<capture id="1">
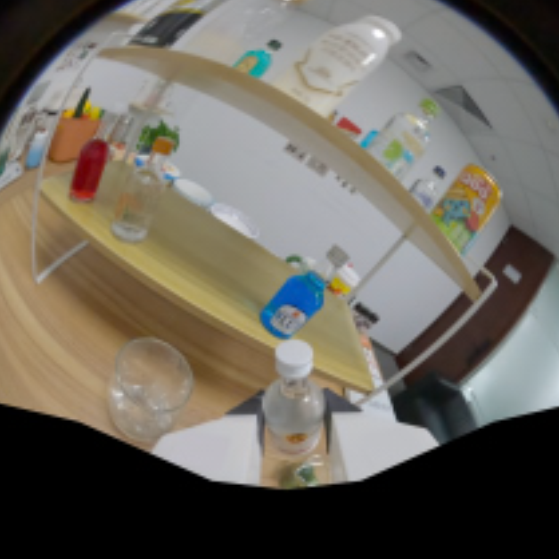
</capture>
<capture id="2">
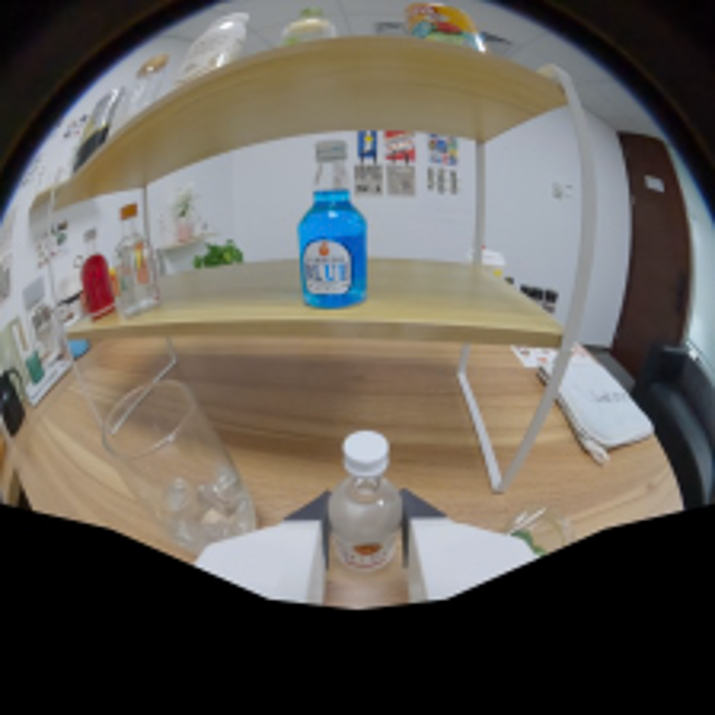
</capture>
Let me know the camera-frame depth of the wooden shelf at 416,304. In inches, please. The camera's distance to the wooden shelf at 416,304 comes out to 6.4 inches.
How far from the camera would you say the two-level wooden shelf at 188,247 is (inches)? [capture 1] The range from the camera to the two-level wooden shelf at 188,247 is 9.4 inches.
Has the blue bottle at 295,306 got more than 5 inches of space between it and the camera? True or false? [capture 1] true
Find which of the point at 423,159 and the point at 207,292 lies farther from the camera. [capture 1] Of the point at 423,159 and the point at 207,292, the more remote from the camera is the point at 423,159.
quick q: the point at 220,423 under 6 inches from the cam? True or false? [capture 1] true
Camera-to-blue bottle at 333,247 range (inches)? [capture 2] The distance between the lens and the blue bottle at 333,247 is 5.4 inches.
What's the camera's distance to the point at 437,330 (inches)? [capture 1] Relative to the camera, the point at 437,330 sits at a depth of 92.5 inches.
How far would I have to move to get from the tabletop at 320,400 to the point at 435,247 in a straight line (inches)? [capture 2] distance from the tabletop at 320,400 to the point at 435,247 is roughly 69.8 inches
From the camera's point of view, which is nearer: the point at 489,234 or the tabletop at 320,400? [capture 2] Between the point at 489,234 and the tabletop at 320,400, the lens is nearest to the tabletop at 320,400.
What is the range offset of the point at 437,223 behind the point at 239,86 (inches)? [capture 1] The distance from the camera to the point at 437,223 exceeds that to the point at 239,86 by 2.6 inches.
